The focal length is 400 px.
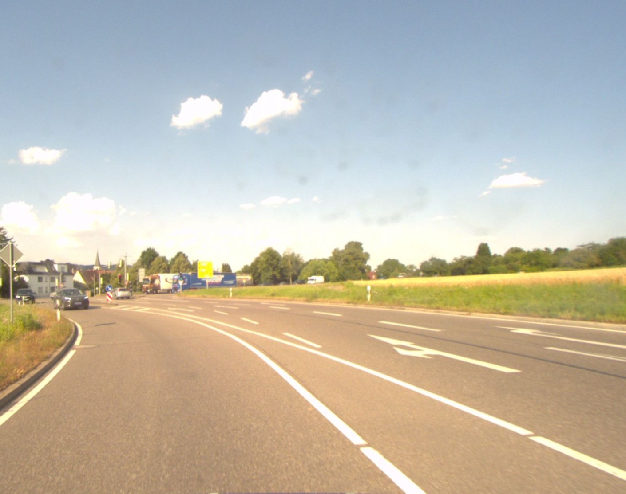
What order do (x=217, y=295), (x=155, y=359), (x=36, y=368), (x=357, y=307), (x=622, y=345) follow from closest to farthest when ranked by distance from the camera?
(x=36, y=368)
(x=155, y=359)
(x=622, y=345)
(x=357, y=307)
(x=217, y=295)

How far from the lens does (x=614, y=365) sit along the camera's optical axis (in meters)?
8.06

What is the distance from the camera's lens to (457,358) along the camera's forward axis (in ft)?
28.4

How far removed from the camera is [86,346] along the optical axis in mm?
10594

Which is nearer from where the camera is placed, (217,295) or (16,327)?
(16,327)

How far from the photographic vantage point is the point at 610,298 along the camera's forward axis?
1559cm

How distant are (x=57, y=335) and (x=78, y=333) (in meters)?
3.42

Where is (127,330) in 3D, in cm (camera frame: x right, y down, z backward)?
(-733, 319, -1443)

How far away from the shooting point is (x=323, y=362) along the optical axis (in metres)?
8.23

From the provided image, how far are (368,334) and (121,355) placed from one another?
276 inches

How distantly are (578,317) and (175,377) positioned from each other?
37.0 feet

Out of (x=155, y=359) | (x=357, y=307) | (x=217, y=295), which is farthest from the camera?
(x=217, y=295)

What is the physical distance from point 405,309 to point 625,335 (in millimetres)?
9232

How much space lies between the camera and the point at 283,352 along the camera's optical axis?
9.28 meters

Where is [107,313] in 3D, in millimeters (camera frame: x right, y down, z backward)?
(-13128, 4095, -23257)

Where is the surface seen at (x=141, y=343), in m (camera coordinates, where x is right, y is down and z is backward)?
(-5.13, 2.83, -11.04)

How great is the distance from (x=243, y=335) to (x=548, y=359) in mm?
7459

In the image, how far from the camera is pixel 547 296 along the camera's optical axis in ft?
55.8

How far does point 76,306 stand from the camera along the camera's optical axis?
25983 millimetres

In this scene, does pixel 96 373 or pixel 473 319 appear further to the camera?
pixel 473 319

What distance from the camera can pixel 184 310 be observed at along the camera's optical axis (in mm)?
24423

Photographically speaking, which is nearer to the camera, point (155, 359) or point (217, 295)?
point (155, 359)

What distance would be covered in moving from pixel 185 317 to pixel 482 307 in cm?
1278
